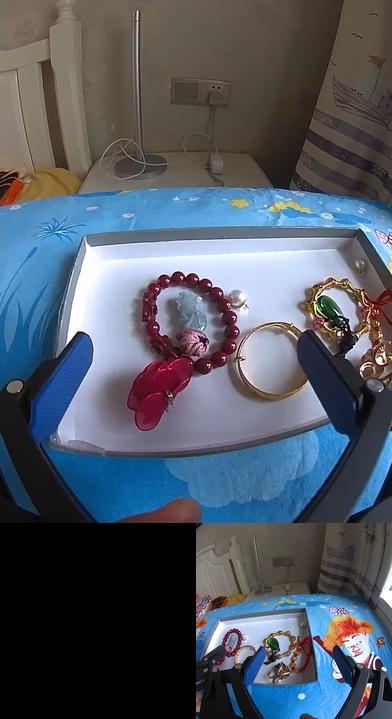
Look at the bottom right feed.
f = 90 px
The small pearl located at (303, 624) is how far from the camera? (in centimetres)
22.6
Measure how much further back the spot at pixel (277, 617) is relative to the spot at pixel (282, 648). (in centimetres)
5.6
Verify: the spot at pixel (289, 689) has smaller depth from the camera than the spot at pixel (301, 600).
Yes
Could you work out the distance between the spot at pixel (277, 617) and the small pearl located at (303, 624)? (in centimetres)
6.9
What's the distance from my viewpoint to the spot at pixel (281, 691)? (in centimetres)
13.0
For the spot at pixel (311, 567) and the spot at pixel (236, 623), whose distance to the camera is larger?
spot at pixel (311, 567)
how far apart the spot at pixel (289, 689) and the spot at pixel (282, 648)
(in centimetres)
8.6
